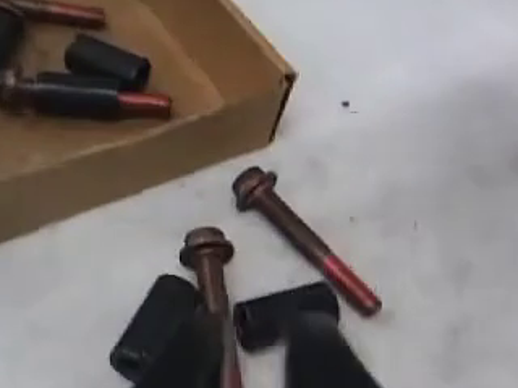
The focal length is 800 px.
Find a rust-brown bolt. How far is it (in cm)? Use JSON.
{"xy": [254, 186], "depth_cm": 31.0}
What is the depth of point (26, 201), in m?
0.28
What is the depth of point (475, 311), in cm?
30.0
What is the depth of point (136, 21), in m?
0.39
